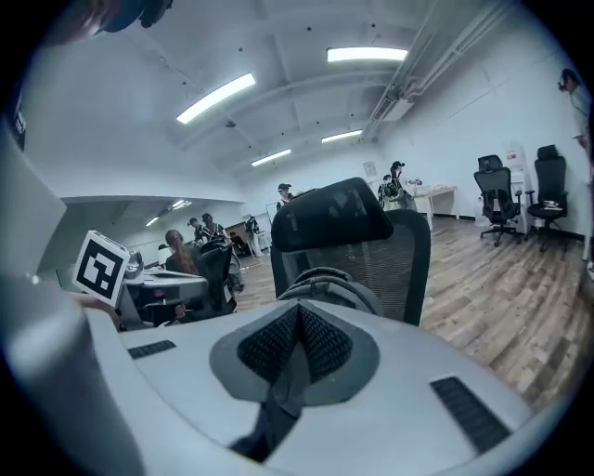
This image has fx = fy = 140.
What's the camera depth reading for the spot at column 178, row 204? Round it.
4.8 m.
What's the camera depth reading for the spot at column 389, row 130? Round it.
3.7 m.
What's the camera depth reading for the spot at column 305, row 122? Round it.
3.5 m.
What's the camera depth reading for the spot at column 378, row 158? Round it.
4.8 m.
